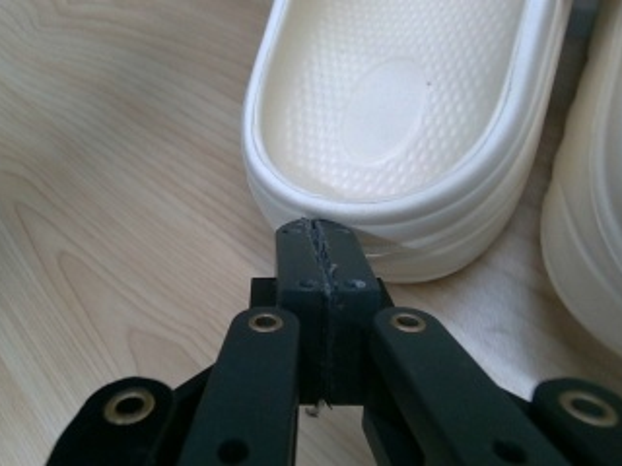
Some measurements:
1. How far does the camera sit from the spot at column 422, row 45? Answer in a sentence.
From the viewpoint of this photo, the spot at column 422, row 45 is 15.0 cm away.
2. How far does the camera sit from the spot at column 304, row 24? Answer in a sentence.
From the viewpoint of this photo, the spot at column 304, row 24 is 16.1 cm away.
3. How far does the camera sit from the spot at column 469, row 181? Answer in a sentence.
From the viewpoint of this photo, the spot at column 469, row 181 is 9.6 cm away.
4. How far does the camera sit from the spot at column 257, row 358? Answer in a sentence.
From the viewpoint of this photo, the spot at column 257, row 358 is 6.3 cm away.
